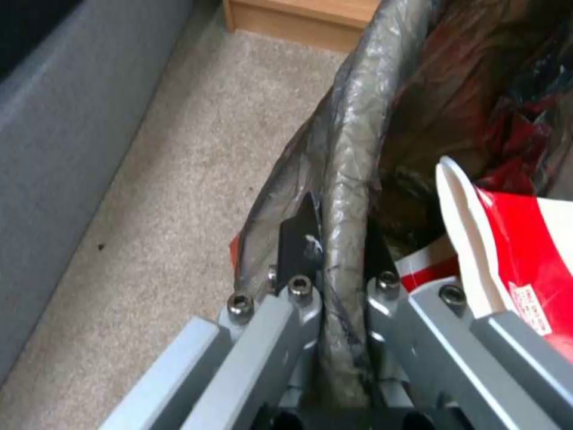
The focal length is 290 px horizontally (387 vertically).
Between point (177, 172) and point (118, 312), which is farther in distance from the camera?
point (177, 172)

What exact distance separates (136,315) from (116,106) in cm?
24.9

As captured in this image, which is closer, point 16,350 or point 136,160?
point 16,350

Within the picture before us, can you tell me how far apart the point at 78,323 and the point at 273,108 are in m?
0.41

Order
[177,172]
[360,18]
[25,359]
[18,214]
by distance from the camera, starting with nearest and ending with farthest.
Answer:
[18,214]
[25,359]
[177,172]
[360,18]

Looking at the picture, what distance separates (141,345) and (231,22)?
52.1cm

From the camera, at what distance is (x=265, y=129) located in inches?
21.06

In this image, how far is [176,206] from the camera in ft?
1.55

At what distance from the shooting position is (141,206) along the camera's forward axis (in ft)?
1.55

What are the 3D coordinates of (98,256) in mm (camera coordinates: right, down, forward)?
(-284, 45, 439)

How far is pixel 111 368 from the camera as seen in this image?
0.38m

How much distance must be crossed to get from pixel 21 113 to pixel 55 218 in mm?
113

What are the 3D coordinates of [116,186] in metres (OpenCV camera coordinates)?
(-0.285, -0.038, 0.486)

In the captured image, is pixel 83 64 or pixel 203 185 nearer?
pixel 83 64

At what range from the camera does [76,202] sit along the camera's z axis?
16.42 inches

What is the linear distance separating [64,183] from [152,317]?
0.18m

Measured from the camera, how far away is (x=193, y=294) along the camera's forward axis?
1.360ft

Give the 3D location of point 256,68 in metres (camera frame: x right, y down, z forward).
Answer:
(-0.061, -0.230, 0.602)

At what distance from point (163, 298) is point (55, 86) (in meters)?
0.24

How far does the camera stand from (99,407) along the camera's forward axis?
36.0 cm

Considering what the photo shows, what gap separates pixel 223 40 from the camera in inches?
25.06

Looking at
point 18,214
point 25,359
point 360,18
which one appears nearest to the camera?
point 18,214

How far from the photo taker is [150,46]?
521 millimetres
